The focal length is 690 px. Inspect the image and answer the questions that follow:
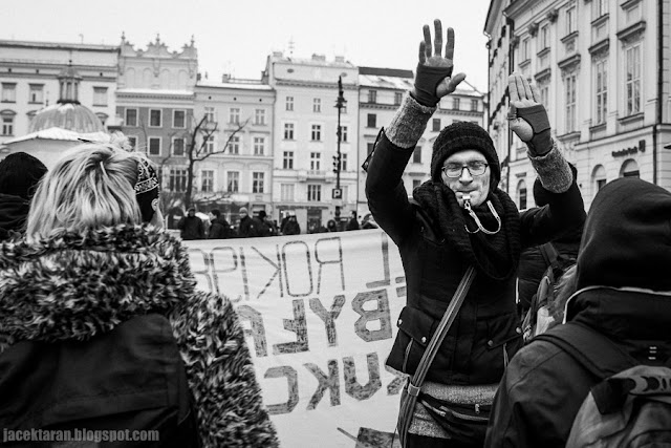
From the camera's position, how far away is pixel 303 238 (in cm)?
611

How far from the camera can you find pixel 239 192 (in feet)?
221

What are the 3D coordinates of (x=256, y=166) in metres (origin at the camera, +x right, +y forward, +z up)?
(-7.75, 67.81, 5.64)

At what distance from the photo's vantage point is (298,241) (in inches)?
240

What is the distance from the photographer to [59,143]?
14766 millimetres

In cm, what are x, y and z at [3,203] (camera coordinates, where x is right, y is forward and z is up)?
(-175, 365, 11)

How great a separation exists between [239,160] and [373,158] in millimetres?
65676

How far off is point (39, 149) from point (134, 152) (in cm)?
1362

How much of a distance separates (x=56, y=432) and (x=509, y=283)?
192cm

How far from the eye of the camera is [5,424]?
5.71 ft

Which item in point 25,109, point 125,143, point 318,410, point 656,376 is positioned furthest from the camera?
point 25,109

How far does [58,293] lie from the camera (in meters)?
1.76

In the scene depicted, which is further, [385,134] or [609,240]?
[385,134]

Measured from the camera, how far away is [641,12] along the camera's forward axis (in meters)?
22.7

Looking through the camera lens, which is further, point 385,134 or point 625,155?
point 625,155

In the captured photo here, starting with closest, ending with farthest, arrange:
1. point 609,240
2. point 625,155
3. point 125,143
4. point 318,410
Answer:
point 609,240 < point 125,143 < point 318,410 < point 625,155

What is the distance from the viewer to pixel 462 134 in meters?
3.09

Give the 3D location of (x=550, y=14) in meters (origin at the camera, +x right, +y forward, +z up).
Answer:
(9.20, 29.59, 8.95)

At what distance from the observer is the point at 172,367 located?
1.85 m

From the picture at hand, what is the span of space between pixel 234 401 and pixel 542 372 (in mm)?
859

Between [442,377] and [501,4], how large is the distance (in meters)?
41.8

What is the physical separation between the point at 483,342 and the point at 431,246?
453 mm

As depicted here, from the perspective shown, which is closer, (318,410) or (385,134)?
(385,134)
